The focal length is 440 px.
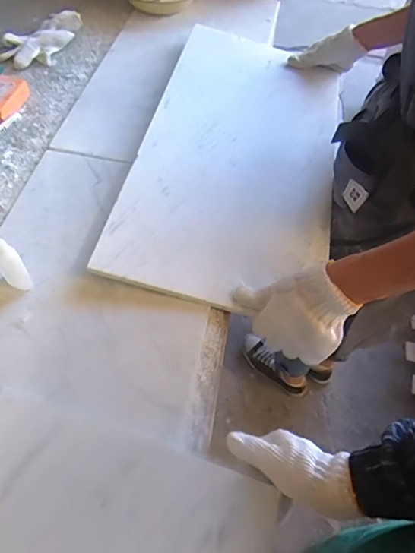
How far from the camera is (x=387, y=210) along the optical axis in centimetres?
56.4

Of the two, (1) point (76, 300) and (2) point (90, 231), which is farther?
(2) point (90, 231)

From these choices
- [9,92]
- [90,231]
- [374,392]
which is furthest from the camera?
[374,392]

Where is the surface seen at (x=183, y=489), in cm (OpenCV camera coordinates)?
(-2.3, 20.4, 41.8)

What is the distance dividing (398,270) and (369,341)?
1.265 ft

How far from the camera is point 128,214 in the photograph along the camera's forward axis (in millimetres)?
581

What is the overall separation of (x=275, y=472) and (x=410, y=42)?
50.0cm

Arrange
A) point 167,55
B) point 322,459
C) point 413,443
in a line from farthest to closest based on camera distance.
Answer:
point 167,55 > point 322,459 > point 413,443

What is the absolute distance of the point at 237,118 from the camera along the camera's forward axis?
72.0cm

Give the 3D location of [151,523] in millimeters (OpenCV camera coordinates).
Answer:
(-51, 226, 399)

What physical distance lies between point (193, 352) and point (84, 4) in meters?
0.800

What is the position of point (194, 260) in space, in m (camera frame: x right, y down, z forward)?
(-0.016, -0.021, 0.571)

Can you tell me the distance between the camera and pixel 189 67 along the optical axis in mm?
781

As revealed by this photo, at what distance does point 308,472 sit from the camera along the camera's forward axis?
411 millimetres

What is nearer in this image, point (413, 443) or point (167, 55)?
point (413, 443)

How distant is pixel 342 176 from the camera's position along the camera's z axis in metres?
0.608

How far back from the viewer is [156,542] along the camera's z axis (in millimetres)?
392

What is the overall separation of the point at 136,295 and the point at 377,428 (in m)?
1.028

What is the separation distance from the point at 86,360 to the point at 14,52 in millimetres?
630

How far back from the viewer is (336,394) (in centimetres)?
131.8

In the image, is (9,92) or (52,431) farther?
(9,92)

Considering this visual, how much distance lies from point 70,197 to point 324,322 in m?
0.394

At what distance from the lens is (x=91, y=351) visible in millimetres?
493
